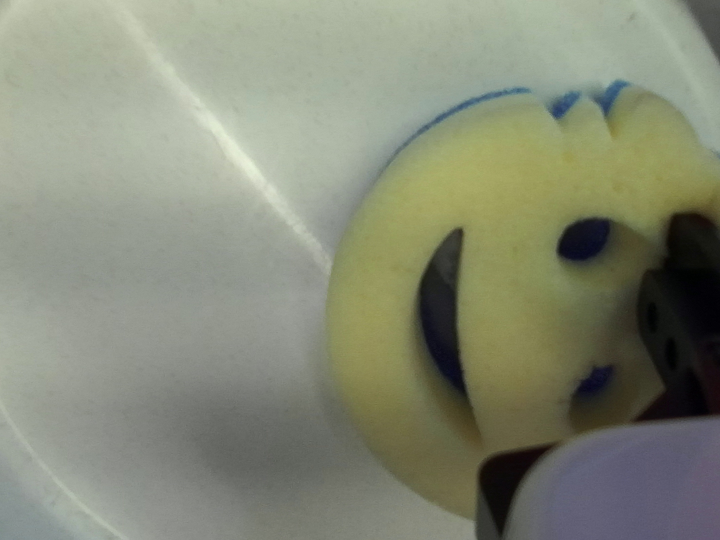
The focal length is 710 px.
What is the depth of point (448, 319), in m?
0.181
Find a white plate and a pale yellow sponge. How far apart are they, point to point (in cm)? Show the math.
White plate: at (145, 66), depth ≈ 17.7 cm
Pale yellow sponge: at (508, 173), depth ≈ 15.2 cm
Difference across the image ≈ 9.2 cm
Depth difference = 17.7 - 15.2 = 2.5 cm
Total distance = sqrt(difference across the image^2 + depth difference^2) = sqrt(9.2^2 + 2.5^2) = 9.5 cm
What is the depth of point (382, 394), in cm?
17.2
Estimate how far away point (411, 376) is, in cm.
17.0
